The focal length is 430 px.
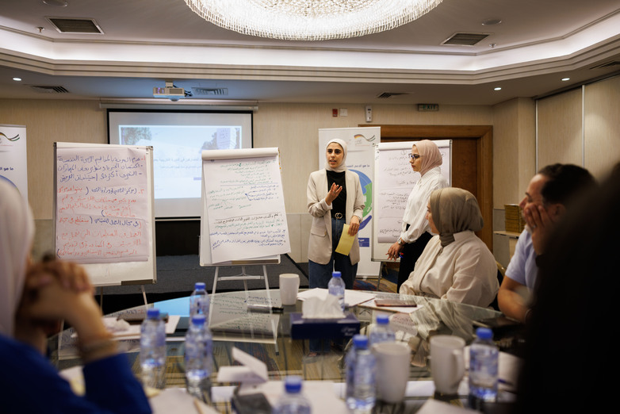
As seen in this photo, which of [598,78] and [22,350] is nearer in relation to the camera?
[22,350]

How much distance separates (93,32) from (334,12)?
2863 millimetres

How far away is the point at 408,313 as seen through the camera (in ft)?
5.86

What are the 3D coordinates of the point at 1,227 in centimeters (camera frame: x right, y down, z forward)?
(-54, 4, 74)

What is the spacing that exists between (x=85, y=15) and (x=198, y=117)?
2.15m

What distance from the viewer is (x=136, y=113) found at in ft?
18.9

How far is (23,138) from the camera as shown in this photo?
4.59 meters

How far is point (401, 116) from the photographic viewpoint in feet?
20.5

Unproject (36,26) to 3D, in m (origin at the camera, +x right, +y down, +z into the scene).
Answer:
(-2.63, -1.74, 4.14)

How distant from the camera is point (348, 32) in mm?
3076

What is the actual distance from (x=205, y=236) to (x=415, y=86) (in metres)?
3.30

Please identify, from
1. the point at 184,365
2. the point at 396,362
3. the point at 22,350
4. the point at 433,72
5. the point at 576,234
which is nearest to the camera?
the point at 576,234

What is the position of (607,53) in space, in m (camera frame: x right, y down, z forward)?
(2.77, -1.43, 4.00)

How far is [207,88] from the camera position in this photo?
5.12m

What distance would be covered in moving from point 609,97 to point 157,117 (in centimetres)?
546

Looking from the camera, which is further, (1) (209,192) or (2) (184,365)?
(1) (209,192)

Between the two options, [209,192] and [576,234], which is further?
[209,192]

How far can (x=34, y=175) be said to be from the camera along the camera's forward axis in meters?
5.60

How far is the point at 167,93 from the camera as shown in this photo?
15.4ft

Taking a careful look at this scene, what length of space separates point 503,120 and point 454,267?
484 centimetres

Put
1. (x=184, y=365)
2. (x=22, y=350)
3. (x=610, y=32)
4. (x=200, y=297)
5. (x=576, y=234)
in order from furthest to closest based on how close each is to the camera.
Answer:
(x=610, y=32) > (x=200, y=297) > (x=184, y=365) > (x=22, y=350) > (x=576, y=234)

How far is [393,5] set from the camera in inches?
106

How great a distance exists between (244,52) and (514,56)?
10.2 feet
